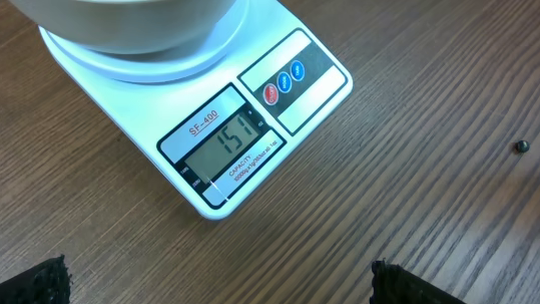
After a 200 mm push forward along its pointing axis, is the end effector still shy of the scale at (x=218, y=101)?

No.

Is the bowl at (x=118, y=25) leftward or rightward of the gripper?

Left.

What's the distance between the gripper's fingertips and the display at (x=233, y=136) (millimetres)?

Roughly 127 mm.

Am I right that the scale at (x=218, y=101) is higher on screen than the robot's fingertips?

Yes.

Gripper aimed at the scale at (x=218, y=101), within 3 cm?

Yes.

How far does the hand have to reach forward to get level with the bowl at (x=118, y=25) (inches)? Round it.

Roughly 3 in.

